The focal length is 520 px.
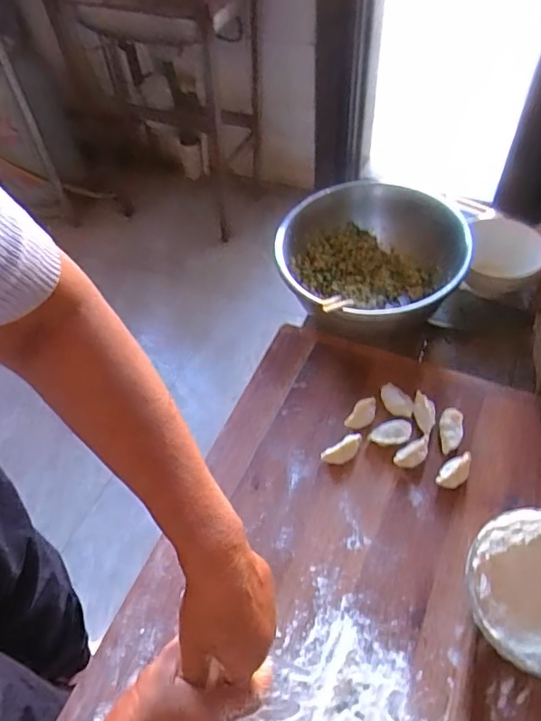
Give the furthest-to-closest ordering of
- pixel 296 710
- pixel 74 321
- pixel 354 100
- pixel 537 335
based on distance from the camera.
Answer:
pixel 354 100 → pixel 537 335 → pixel 296 710 → pixel 74 321

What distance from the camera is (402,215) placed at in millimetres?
833

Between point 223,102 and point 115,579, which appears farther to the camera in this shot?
point 223,102

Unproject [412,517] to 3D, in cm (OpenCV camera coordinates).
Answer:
(16.2, 17.8, 58.6)

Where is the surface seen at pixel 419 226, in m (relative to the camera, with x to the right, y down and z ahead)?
(0.237, -0.212, 0.831)

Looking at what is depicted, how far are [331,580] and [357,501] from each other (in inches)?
3.65

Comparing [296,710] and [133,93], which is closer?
[296,710]

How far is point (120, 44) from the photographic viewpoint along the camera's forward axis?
1578 mm

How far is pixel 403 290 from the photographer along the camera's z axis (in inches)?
32.28

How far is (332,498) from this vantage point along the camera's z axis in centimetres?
59.7

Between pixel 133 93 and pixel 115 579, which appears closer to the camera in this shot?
pixel 115 579

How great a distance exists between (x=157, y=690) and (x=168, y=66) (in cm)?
161.1

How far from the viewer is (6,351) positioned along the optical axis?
36.0 centimetres

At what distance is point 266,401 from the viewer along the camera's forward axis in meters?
0.681

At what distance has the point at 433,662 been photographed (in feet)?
1.621

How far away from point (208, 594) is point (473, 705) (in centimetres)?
30.0

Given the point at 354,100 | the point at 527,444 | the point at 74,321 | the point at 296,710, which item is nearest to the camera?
the point at 74,321

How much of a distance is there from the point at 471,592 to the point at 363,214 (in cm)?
58.9

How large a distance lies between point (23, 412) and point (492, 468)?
4.065 feet

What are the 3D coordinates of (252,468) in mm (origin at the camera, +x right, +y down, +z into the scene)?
(-21, 129, 622)

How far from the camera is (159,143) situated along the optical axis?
189.0 centimetres

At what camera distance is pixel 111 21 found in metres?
1.503

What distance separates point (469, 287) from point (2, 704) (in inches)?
30.85
